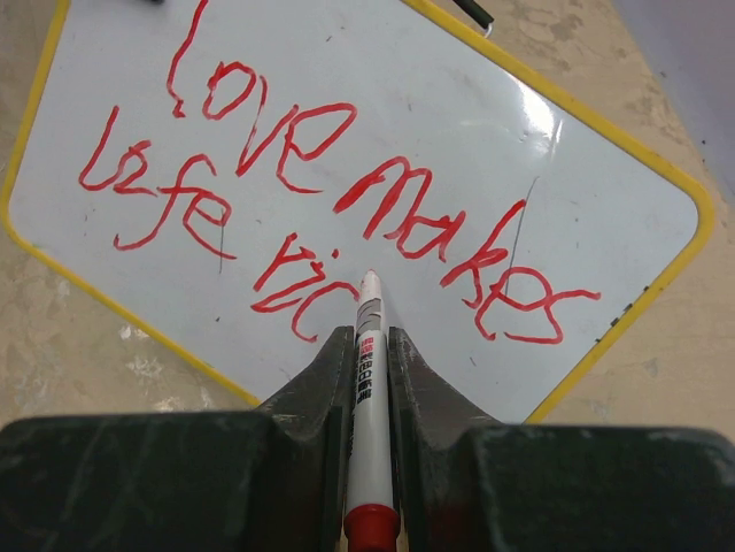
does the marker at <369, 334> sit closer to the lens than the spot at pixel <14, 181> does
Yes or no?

yes

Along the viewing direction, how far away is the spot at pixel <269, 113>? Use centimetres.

18.9 centimetres

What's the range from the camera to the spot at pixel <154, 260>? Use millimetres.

219 millimetres

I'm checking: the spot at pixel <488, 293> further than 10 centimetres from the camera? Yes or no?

yes

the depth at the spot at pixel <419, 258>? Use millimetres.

192 millimetres

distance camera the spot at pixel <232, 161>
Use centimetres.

19.7 centimetres

